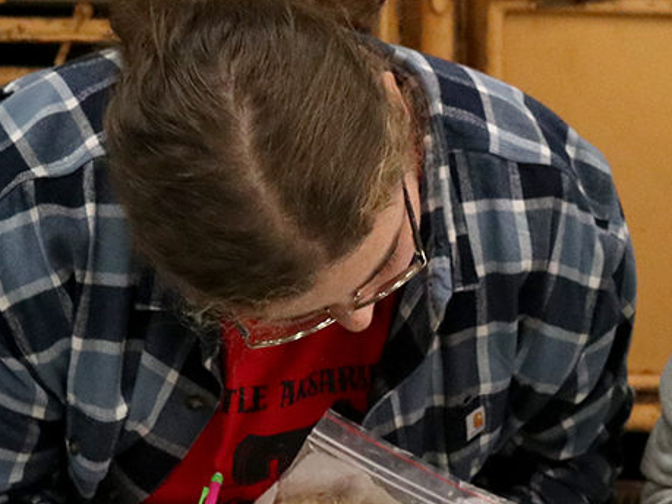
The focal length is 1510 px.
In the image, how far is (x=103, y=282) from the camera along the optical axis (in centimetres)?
123

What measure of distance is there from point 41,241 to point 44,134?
0.09 m

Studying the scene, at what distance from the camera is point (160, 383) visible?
4.21ft

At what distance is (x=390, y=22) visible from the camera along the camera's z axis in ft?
9.68

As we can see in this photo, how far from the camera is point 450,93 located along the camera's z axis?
131 centimetres

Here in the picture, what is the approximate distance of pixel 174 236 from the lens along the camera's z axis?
1.07 meters

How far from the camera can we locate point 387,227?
1150mm

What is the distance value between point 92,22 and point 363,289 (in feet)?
7.10

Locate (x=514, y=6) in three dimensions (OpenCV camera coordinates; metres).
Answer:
(0.34, -0.46, 2.85)

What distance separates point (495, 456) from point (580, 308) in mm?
207

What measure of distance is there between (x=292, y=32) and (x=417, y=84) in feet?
0.77

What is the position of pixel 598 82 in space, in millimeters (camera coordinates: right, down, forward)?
(502, -326, 2885)

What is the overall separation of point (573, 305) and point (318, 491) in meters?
0.28

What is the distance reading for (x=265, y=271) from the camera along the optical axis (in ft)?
3.49

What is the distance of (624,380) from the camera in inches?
57.6

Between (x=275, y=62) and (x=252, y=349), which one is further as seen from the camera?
(x=252, y=349)

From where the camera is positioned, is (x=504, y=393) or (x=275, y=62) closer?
(x=275, y=62)

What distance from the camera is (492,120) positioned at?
1299 millimetres

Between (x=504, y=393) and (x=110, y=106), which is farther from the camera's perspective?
(x=504, y=393)

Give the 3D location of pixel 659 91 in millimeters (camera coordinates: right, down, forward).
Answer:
(619, -311, 2867)

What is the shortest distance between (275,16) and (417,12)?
1.96 m
